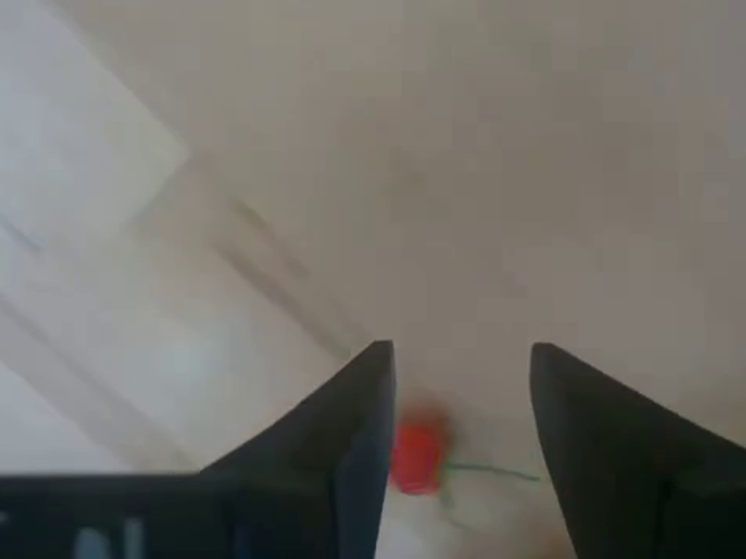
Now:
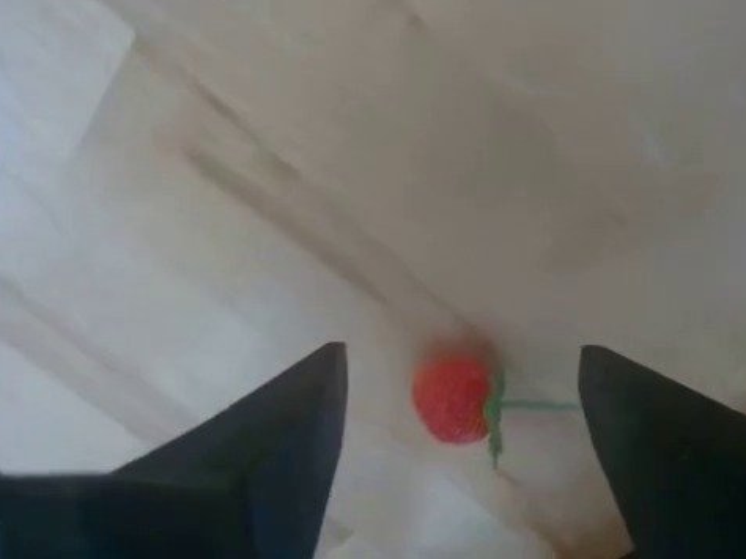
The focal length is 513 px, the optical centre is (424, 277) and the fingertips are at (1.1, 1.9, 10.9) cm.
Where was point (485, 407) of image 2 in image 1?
[437, 467]
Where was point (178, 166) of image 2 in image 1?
[209, 255]
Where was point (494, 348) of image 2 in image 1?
[453, 421]
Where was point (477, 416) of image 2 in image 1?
[431, 474]
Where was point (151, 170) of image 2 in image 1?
[185, 256]
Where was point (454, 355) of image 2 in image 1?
[415, 422]
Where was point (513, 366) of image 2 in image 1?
[467, 436]
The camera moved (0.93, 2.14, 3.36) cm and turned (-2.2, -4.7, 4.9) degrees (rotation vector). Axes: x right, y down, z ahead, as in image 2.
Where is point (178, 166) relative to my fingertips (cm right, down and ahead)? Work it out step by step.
Same point in image 1: (209, 255)
Lens distortion: small
Corrected for the turn = (209, 255) rotated by (2.2, 4.7, -4.9) degrees = (255, 252)
Disparity in y = 252 - 166 = 86 px
Pixels from centre = 252 - 277 = -25 px
Depth = (focal length × move down - pixels from centre × move ahead) / disparity = (513 × 2.14 - (-25) × 3.36) / 86 = (1097.82 - (-84)) / 86 = 1181.82 / 86 = 13.7 cm
Right of the camera = (x - centre x) × depth / focal length = (178 - 424) × 13.7 / 513 = -6.6 cm
Down from the camera = (y - centre y) × depth / focal length = (166 - 277) × 13.7 / 513 = -3.0 cm
From the fingertips = (right, down, depth) - fingertips = (-6.6, -3.0, 13.7) - (1.1, 1.9, 10.9) = (-7.7, -4.9, 2.8) cm
Would the fingertips close on that exact spot? no
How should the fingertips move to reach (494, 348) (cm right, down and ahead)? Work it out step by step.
Same point in image 1: (453, 421)
Lens distortion: small
Corrected for the turn = (453, 421) rotated by (2.2, 4.7, -4.9) degrees = (506, 396)
Disparity in y = 396 - 348 = 48 px
Pixels from centre = 396 - 277 = 119 px
Depth = (focal length × move down - pixels from centre × move ahead) / disparity = (513 × 2.14 - 119 × 3.36) / 48 = (1097.82 - 399.84) / 48 = 697.98 / 48 = 14.5 cm
Right of the camera = (x - centre x) × depth / focal length = (494 - 424) × 14.5 / 513 = 2.0 cm
Down from the camera = (y - centre y) × depth / focal length = (348 - 277) × 14.5 / 513 = 2.0 cm
From the fingertips = (right, down, depth) - fingertips = (2.0, 2.0, 14.5) - (1.1, 1.9, 10.9) = (0.9, 0.1, 3.6) cm
Would the fingertips close on that exact spot? no
